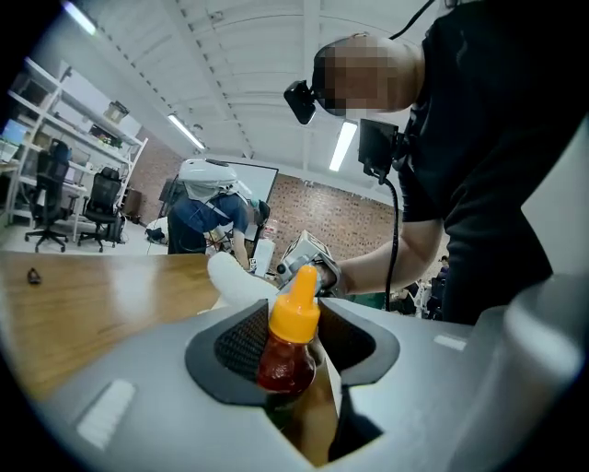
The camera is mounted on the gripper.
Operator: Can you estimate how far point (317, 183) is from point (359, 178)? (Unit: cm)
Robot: 111.9 centimeters
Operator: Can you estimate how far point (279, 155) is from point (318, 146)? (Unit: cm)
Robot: 115.7 centimeters
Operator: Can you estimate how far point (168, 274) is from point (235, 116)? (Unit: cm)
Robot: 319.3 centimeters
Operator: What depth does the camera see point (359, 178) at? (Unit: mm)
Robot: 3247 millimeters
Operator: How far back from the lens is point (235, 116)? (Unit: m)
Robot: 2.179 meters
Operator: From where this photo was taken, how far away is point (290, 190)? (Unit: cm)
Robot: 335.0 centimeters
